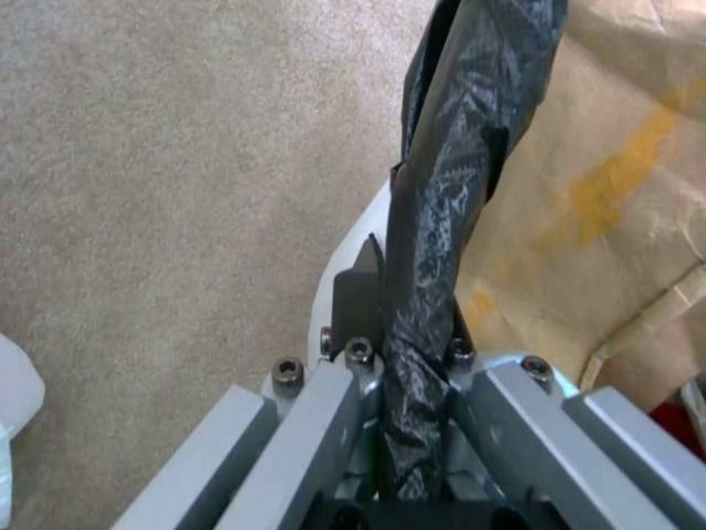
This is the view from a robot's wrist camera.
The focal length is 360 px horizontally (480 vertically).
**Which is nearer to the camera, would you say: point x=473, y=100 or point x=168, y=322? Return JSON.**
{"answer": "point x=473, y=100"}

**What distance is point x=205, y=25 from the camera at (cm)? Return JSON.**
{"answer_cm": 43}

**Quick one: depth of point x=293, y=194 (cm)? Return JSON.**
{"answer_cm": 44}

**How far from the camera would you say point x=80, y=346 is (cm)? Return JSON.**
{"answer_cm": 32}

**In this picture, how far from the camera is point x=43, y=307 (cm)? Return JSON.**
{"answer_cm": 31}

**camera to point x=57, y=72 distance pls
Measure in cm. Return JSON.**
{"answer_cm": 35}

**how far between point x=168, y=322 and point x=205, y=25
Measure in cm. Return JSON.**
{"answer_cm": 27}

